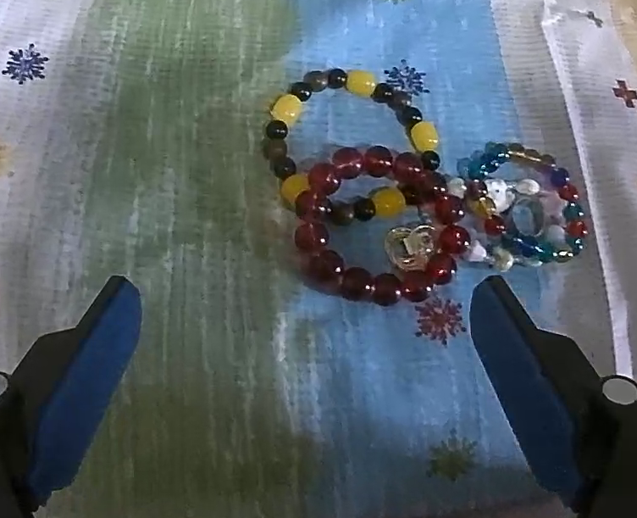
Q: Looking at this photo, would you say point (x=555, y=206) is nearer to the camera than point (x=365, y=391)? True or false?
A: False
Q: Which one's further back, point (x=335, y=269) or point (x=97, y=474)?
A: Point (x=335, y=269)
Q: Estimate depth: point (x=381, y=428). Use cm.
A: About 19.3 centimetres
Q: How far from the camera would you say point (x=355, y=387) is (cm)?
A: About 19.6 centimetres
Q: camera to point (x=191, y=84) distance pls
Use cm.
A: About 22.4 centimetres
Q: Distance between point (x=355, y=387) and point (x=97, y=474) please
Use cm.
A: About 10.1 centimetres
